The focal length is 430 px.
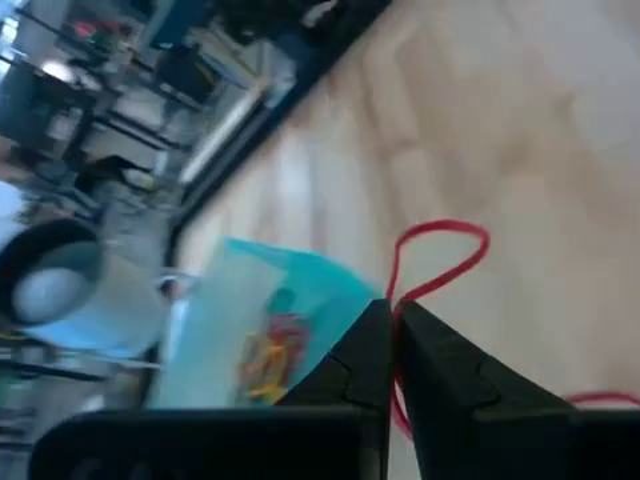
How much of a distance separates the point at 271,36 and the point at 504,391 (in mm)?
473

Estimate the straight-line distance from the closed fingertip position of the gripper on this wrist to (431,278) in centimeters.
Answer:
16.1

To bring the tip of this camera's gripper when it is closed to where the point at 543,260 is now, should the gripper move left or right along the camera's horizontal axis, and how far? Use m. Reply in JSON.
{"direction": "right", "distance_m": 0.093}

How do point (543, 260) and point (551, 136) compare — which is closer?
point (543, 260)

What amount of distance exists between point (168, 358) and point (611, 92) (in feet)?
1.644

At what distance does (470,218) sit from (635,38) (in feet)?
0.413

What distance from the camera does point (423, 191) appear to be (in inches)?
11.68

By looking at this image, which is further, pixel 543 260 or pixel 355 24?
pixel 355 24

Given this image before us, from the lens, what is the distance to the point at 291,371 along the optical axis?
1.011 feet

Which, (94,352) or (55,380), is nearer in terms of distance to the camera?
(94,352)

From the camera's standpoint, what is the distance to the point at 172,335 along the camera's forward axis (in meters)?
0.532

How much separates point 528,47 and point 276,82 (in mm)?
324

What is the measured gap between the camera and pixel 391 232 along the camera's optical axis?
1.008 ft

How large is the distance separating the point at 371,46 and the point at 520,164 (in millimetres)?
261

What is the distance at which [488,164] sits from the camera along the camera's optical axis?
0.850ft

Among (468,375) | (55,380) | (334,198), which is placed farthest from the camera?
(55,380)

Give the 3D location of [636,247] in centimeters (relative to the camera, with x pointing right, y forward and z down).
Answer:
(13.7, 17.5, 0.3)

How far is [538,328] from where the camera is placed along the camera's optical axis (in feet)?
0.645

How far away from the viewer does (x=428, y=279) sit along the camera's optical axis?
0.263m

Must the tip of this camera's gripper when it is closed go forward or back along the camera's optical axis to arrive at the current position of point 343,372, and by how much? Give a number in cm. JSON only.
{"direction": "back", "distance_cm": 4.0}

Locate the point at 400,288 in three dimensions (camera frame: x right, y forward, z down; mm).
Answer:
(53, 279, 32)

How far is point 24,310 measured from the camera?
0.398 metres

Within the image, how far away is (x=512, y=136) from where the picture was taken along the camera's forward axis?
0.252 m

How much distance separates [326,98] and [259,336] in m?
0.265

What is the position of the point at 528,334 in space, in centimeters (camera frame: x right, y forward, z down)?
(10.0, 19.9, 4.5)

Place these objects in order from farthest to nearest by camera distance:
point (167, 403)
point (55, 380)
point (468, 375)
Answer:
1. point (55, 380)
2. point (167, 403)
3. point (468, 375)

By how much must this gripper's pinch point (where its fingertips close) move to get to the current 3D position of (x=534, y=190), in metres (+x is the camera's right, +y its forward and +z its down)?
(0.098, 0.118, -0.048)
